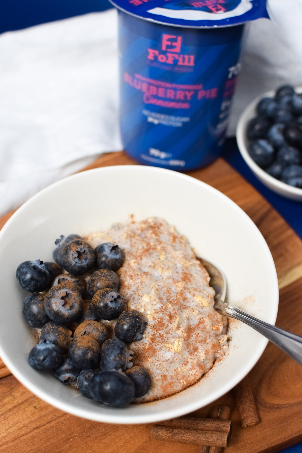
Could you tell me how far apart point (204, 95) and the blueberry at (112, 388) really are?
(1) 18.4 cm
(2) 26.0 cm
1
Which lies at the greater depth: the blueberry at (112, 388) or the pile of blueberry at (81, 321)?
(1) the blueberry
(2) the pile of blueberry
2
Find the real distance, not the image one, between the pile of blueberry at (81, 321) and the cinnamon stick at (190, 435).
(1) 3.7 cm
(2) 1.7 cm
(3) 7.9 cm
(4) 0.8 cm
3
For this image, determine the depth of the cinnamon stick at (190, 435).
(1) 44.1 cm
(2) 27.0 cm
2
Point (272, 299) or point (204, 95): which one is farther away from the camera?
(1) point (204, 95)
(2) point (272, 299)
1
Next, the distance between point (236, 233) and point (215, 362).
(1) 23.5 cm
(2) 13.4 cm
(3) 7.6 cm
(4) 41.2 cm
3
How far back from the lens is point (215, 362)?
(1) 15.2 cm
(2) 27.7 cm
2
